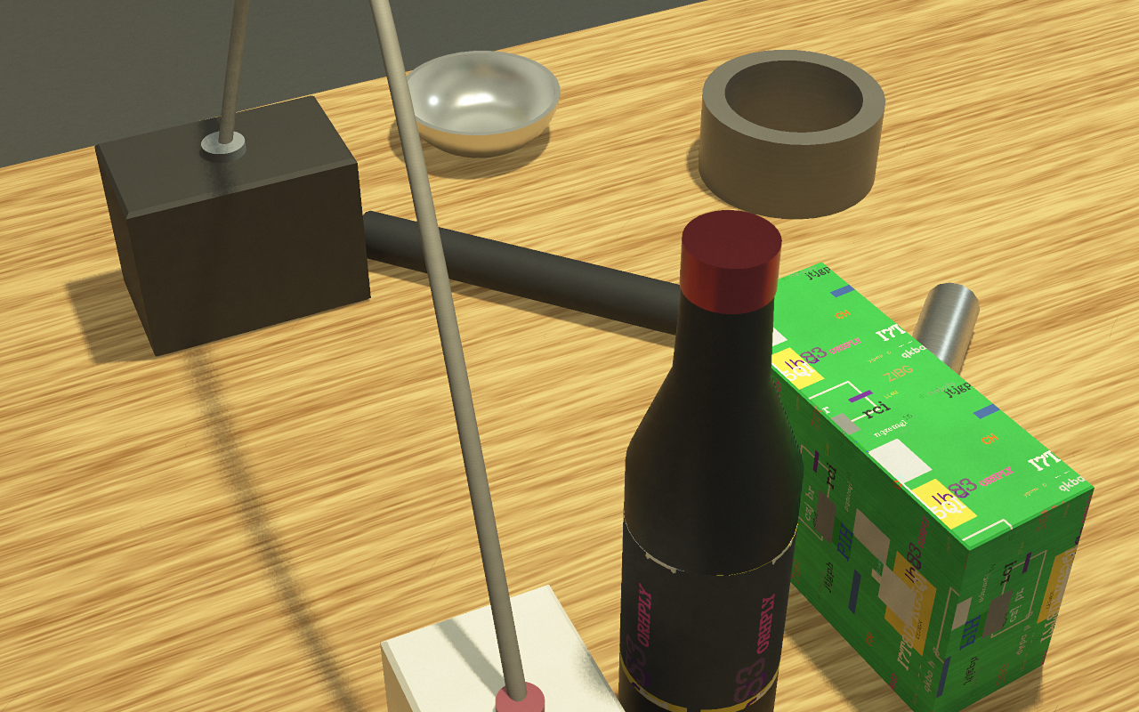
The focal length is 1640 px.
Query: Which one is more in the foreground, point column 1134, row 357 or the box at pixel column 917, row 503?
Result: It looks like the box at pixel column 917, row 503 is nearer.
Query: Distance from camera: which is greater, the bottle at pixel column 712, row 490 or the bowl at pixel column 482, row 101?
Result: The bowl, I'd say.
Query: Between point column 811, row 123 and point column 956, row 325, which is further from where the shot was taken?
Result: Point column 811, row 123 is farther.
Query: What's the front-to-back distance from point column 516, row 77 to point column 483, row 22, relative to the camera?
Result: It's 134.6 centimetres farther away.
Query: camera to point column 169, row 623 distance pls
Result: Estimated at 67.9 centimetres.
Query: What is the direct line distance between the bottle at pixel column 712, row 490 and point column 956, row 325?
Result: It comes to 30.3 centimetres.
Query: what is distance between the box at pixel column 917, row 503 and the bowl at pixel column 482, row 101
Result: It comes to 47.3 centimetres.
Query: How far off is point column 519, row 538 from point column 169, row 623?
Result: That's roughly 15.1 centimetres.
